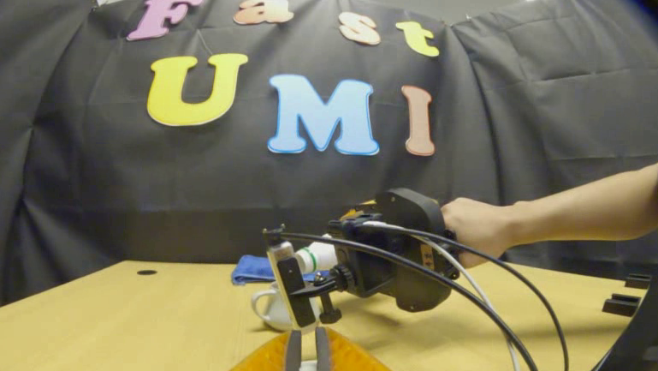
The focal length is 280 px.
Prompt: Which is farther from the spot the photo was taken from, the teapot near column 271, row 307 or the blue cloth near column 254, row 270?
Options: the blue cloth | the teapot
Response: the blue cloth

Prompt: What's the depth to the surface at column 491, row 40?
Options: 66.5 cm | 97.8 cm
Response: 97.8 cm

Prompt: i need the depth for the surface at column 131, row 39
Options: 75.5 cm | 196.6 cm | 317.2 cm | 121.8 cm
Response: 75.5 cm

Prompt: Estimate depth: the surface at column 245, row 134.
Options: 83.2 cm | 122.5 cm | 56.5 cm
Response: 83.2 cm

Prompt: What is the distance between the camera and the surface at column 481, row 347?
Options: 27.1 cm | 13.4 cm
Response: 27.1 cm

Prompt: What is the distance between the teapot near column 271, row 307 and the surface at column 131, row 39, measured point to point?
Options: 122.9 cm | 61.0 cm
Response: 122.9 cm

